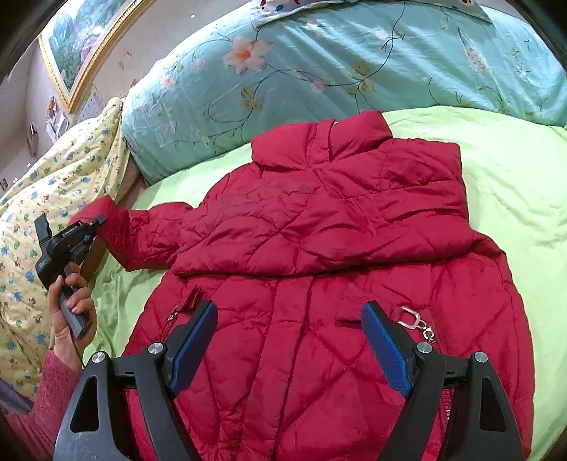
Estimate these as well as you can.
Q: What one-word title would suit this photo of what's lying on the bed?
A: Jacket
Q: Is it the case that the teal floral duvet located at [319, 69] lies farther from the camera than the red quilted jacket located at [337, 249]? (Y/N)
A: Y
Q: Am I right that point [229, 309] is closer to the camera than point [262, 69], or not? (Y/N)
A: Y
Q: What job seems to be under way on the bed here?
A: Folding or arranging a jacket
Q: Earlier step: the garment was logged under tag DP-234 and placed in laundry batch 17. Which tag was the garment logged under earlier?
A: The garment was logged under tag DP-234.
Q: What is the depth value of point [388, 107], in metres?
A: approximately 0.383 metres
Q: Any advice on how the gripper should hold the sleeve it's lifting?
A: Gently, without snagging the fabric
